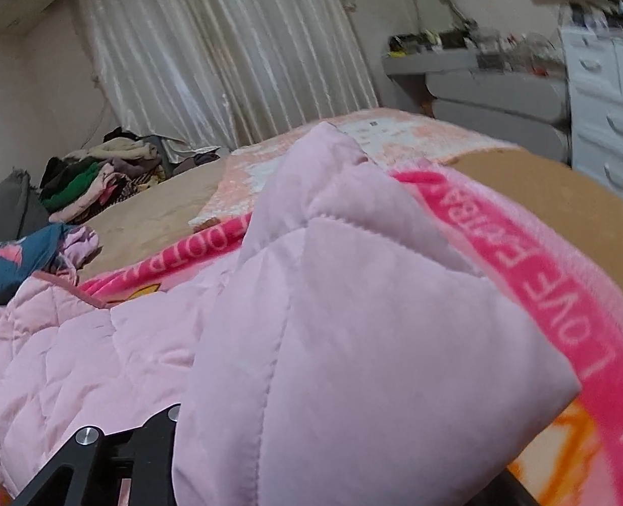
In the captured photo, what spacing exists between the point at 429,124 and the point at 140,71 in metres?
2.375

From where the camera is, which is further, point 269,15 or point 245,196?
point 269,15

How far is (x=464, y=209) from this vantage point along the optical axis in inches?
15.51

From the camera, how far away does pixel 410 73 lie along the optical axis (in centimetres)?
201.5

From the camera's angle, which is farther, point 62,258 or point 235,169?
point 235,169

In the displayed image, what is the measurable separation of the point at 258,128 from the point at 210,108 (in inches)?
17.14

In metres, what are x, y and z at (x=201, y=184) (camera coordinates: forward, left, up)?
(1.120, 0.415, 0.271)

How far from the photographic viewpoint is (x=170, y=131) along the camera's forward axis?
91.12 inches

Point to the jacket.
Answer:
(354, 376)

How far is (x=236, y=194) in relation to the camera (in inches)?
31.92

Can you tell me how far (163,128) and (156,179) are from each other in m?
0.522

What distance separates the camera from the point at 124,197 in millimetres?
1725

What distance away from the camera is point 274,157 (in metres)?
1.070

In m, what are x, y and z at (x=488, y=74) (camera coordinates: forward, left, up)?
(1.209, -0.939, 0.929)

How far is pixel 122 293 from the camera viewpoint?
0.505 m

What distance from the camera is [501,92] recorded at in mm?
1181

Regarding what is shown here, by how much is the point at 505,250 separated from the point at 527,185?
0.713ft

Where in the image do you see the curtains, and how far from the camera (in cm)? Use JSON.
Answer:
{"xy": [223, 43], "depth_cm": 199.5}
